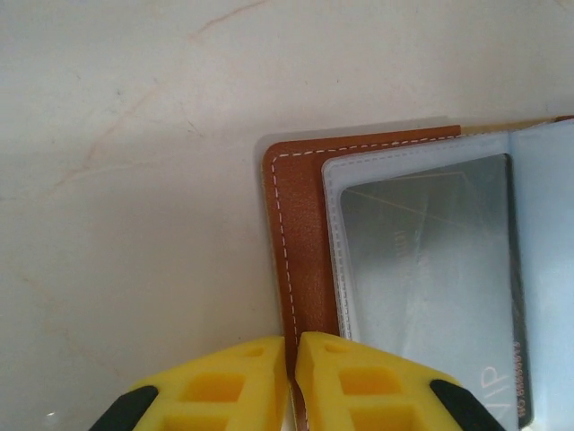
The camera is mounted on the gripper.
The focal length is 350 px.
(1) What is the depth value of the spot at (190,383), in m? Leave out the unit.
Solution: 0.066
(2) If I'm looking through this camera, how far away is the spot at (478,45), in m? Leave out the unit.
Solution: 0.098
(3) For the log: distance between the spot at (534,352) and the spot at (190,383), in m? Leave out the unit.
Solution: 0.110
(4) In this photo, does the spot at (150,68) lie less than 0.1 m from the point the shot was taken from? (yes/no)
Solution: Yes.
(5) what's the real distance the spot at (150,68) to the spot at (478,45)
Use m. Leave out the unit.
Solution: 0.088
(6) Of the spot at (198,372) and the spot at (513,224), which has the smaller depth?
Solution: spot at (198,372)
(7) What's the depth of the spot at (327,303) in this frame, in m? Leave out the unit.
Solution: 0.088
